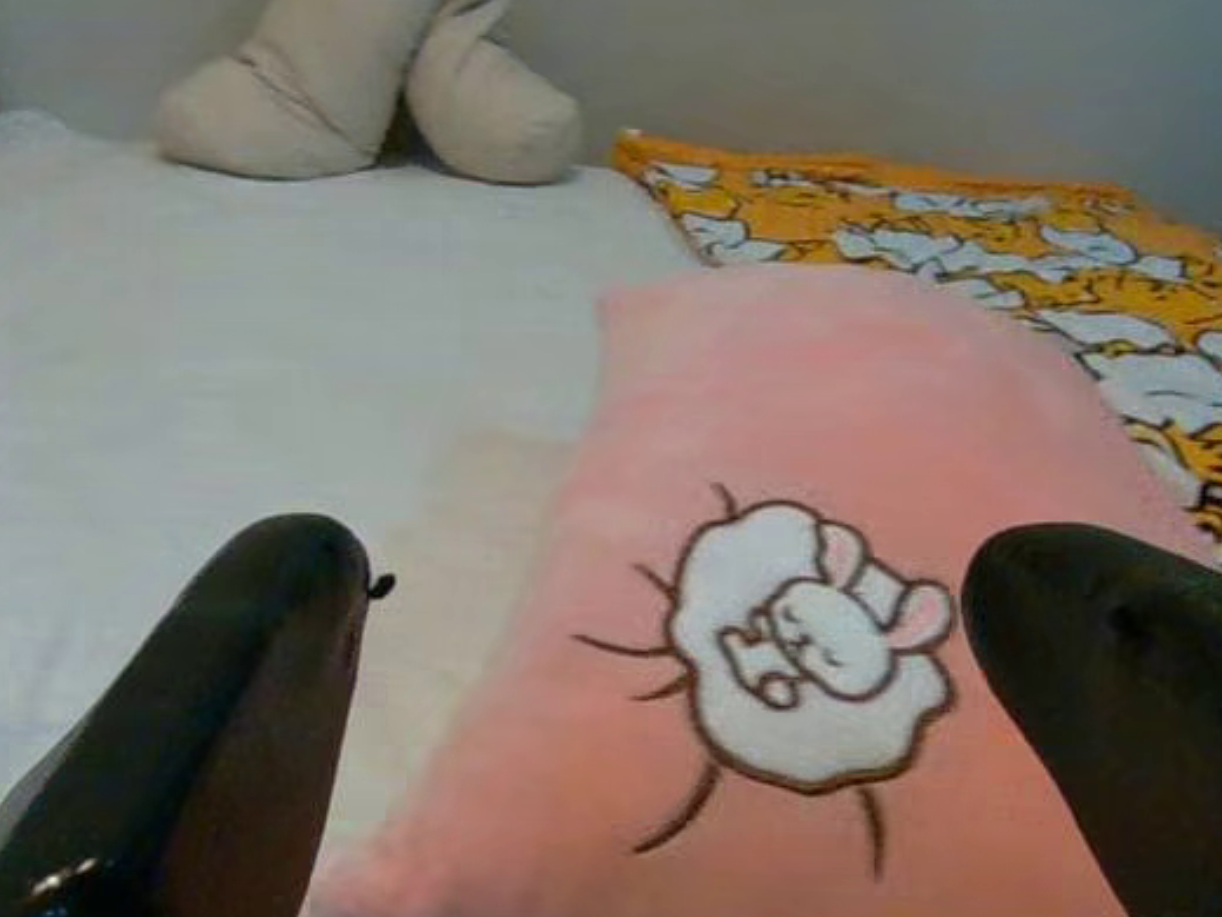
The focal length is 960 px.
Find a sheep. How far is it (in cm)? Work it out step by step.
Position in the image: (800, 650)
Endpoints: (672, 580), (926, 723)
Size in pixels = sqrt((926 - 672)^2 + (723 - 580)^2) = 291 px
Actual size: about 6.9 cm
Depth = focal length * actual size / size in pixels = 960 * 6.9 / 291 = 22.8 cm
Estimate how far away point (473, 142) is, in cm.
106.3
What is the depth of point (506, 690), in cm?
23.5
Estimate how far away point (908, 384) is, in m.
0.320
